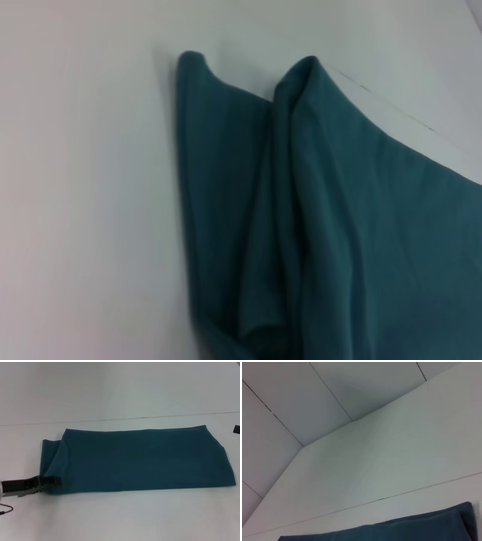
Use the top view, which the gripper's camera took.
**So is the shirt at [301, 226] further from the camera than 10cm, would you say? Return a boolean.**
true

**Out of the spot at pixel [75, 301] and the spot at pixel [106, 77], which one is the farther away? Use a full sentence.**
In this photo, of the spot at pixel [75, 301] and the spot at pixel [106, 77], the more distant one is the spot at pixel [106, 77].

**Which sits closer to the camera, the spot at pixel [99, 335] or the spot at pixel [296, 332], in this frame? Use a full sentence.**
Checking the spot at pixel [99, 335] against the spot at pixel [296, 332], the one with less depth is the spot at pixel [99, 335].

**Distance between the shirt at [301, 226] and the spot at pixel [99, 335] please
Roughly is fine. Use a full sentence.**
The distance separating the shirt at [301, 226] and the spot at pixel [99, 335] is roughly 13cm.

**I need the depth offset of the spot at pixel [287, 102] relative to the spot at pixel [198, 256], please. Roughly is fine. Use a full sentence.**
The depth gap between the spot at pixel [198, 256] and the farther spot at pixel [287, 102] is 8cm.

